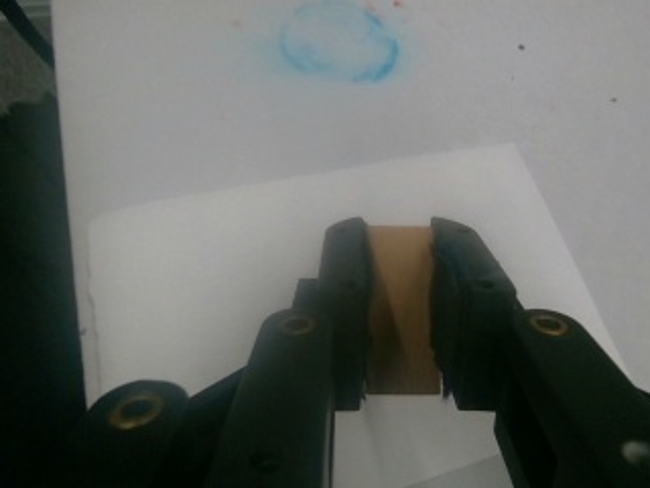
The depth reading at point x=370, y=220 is 6 inches.
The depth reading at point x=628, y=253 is 6 inches.
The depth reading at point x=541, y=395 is 2 inches.
